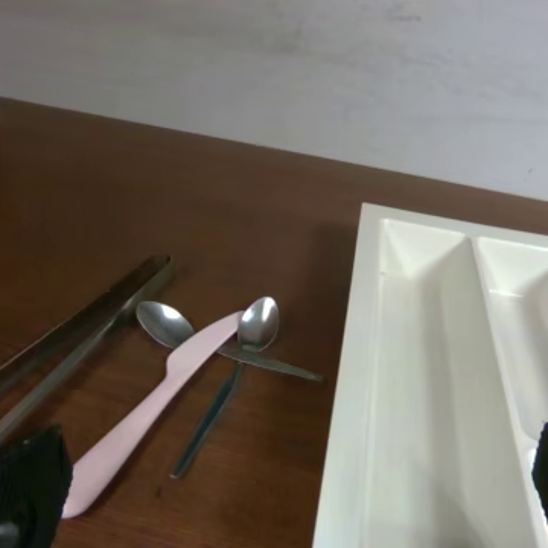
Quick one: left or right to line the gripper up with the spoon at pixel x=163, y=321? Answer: Left.
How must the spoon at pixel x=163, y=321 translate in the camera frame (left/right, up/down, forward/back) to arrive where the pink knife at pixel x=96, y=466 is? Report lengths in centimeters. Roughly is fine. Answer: 1 centimeter to the left; 7 centimeters down; 8 centimeters back.
